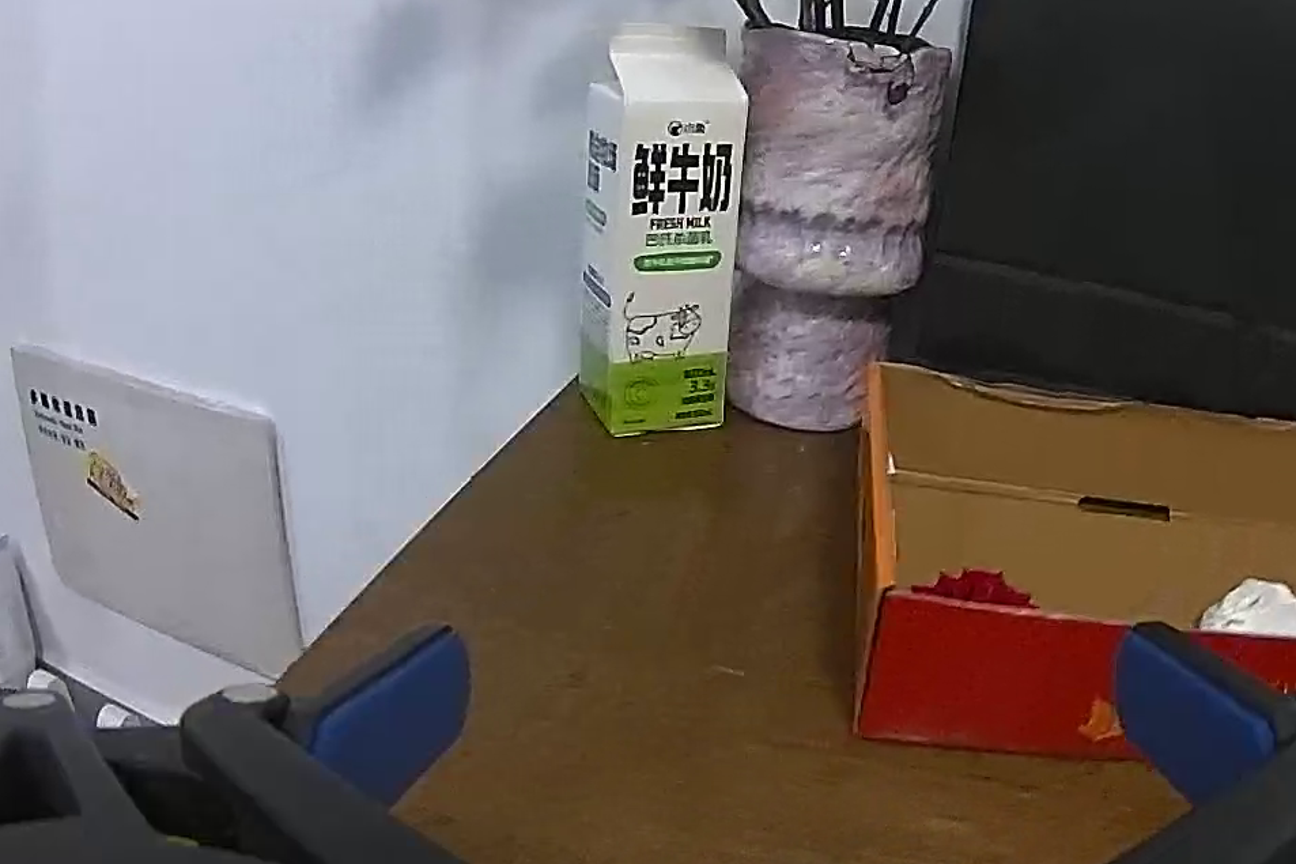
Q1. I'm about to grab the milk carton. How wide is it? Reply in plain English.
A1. About 3.4 inches.

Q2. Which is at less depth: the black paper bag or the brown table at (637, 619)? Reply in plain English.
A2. Going with the brown table.

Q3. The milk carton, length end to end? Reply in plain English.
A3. 9.3 inches.

